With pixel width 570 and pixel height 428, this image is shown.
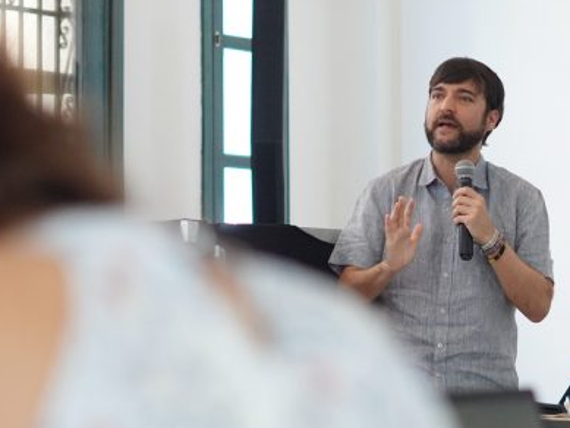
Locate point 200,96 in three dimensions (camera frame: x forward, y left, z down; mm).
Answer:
(6528, 396, -551)

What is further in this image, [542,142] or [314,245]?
[542,142]

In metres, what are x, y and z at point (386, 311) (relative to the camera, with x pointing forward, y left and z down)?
(3.83, -0.28, 0.27)

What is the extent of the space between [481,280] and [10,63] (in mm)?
3086

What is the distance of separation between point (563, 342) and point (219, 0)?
7.46 feet

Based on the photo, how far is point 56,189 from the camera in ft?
2.52

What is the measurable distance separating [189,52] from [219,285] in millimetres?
5766

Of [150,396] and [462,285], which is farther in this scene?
[462,285]

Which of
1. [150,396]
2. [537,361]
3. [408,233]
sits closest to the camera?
[150,396]

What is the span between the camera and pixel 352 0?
7.10 meters

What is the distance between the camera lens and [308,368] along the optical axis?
798 mm

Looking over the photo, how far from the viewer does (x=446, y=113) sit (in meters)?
3.97

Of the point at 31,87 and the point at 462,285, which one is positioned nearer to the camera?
the point at 31,87

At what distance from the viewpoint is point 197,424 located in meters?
0.73

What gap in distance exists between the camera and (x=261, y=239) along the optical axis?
386 cm

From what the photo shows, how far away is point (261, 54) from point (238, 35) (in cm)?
104

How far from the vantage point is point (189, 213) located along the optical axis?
647 centimetres

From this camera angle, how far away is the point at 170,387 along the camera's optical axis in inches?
28.7

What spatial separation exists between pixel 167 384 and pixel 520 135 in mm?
5856

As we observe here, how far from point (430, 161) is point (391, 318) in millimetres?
472

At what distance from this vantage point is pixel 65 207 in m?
0.77

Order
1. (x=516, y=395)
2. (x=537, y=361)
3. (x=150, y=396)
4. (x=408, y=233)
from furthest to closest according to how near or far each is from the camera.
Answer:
(x=537, y=361) → (x=408, y=233) → (x=516, y=395) → (x=150, y=396)

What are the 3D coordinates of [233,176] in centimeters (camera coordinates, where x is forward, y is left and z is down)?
(665, 24, -18)
